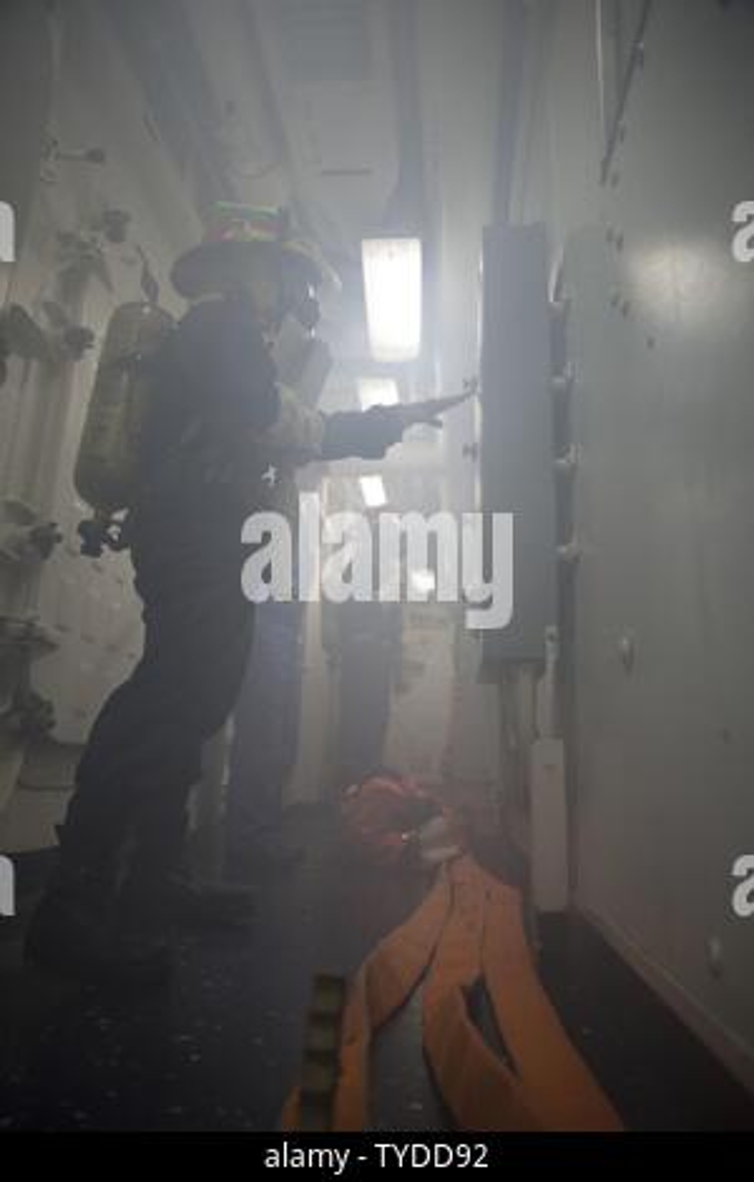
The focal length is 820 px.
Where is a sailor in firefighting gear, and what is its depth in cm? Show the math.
Pixel: (192, 592)
Edge pixels: (101, 977), (282, 215)
Size in the image = sqrt((282 - 101)^2 + (977 - 215)^2) = 783 px
Real size ≈ 186.7 cm
Depth = focal length * real size / size in the image = 820 * 186.7 / 783 = 195.5 cm
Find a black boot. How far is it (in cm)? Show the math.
Pixel: (89, 936)
Edge pixels: (38, 906), (159, 984)
Size in the image = sqrt((159 - 38)^2 + (984 - 906)^2) = 144 px
Real size ≈ 29.6 cm
Depth = focal length * real size / size in the image = 820 * 29.6 / 144 = 168.6 cm
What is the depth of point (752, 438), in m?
1.047
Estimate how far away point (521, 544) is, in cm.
201.9
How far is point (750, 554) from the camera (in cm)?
105.5
